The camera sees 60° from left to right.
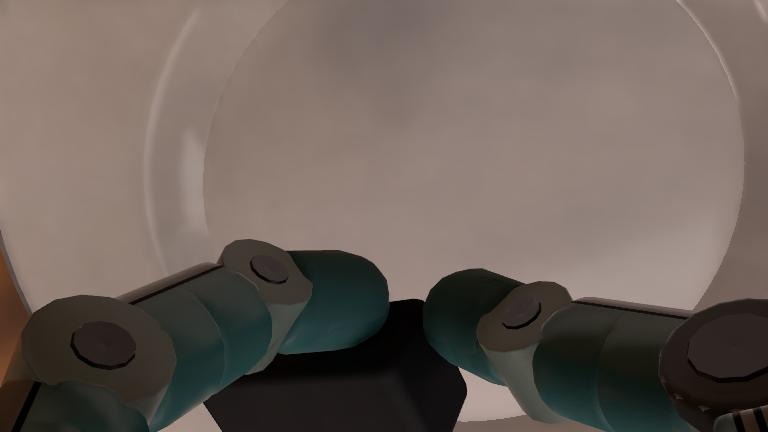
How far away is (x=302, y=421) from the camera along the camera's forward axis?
0.429 feet

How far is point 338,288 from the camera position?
0.11 meters

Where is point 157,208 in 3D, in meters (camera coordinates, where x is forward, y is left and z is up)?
(0.183, 0.063, 0.002)

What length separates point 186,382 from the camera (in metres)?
0.09

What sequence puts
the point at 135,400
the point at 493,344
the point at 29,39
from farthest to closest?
the point at 29,39 > the point at 493,344 > the point at 135,400

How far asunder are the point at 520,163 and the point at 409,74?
40mm

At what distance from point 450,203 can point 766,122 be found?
0.279 feet

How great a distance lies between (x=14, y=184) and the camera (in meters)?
0.18

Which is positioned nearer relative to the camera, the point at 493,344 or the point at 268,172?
the point at 493,344

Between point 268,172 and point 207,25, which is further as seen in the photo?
point 268,172

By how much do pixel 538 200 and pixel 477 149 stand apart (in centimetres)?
2.4

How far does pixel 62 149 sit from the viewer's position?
173mm

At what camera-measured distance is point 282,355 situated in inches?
5.19

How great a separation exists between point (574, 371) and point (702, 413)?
0.067ft

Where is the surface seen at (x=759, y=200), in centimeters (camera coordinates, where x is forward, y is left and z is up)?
(18.3, -10.4, 0.4)

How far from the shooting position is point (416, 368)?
0.12 m

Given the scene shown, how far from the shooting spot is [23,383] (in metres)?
0.07

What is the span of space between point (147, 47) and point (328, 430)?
101 millimetres

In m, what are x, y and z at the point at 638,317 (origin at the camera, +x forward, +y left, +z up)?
(0.089, -0.034, -0.014)

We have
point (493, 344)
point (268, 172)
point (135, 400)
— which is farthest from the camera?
point (268, 172)

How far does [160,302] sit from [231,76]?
99 millimetres

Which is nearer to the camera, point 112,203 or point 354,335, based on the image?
point 354,335

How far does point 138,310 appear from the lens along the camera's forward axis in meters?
0.09
